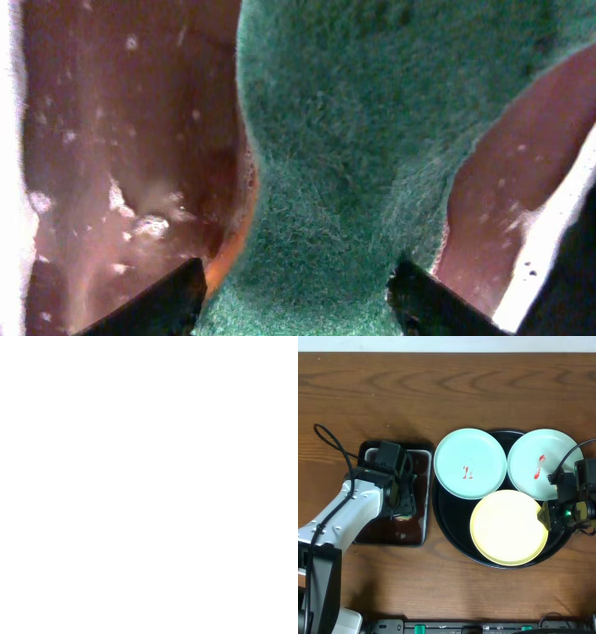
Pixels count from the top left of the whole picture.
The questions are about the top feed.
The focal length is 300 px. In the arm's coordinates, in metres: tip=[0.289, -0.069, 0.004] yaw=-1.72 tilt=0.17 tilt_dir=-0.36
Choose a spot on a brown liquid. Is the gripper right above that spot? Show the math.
Brown liquid: pixel (121, 140)
Where the gripper would land: (296, 264)
Offset right in the image ≈ -0.051 m
Offset up in the image ≈ 0.042 m
Image right, in the arm's axes = (cos(yaw), sin(yaw)) = (cos(-1.72), sin(-1.72)) = (-0.149, -0.989)
Image up, in the arm's axes = (-sin(yaw), cos(yaw)) = (0.989, -0.149)
Move = offset right × image right + offset up × image up = -0.051 × (-0.149, -0.989) + 0.042 × (0.989, -0.149) = (0.049, 0.044) m
Goal = tip + move = (0.289, -0.069) + (0.049, 0.044) = (0.338, -0.025) m
Distance to move = √(0.049² + 0.044²) = 0.066 m
Lined up (within 0.02 m)? 0.066 ≥ 0.02, so no
